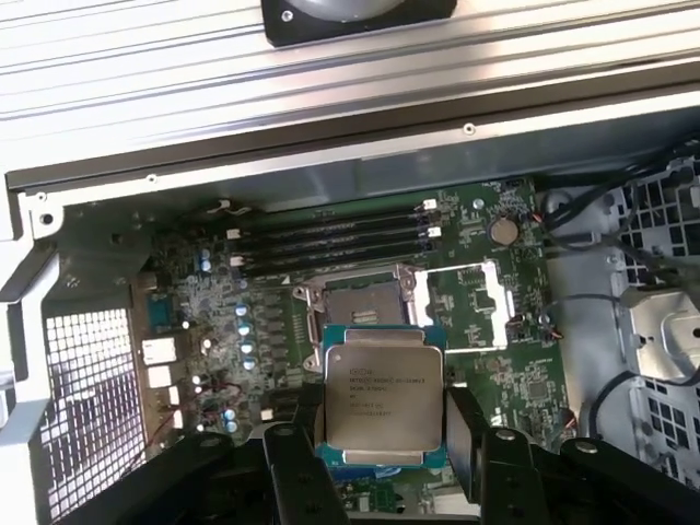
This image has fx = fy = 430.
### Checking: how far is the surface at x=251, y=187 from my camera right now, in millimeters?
Its depth is about 267 mm.

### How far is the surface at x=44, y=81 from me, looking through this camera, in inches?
Around 14.5 in.

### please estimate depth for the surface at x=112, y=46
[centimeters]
36.5 cm from the camera.

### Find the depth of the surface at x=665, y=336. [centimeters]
Somewhere near 24.2 cm.

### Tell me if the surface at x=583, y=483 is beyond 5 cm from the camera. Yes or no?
Yes.

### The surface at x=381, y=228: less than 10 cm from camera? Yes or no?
No.

